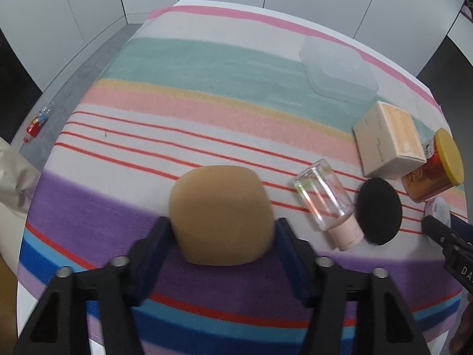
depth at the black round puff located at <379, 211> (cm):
12
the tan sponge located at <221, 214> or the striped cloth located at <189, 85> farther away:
striped cloth
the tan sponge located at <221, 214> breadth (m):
0.06
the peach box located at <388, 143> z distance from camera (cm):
11
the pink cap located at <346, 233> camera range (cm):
11
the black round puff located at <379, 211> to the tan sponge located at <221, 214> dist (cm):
12
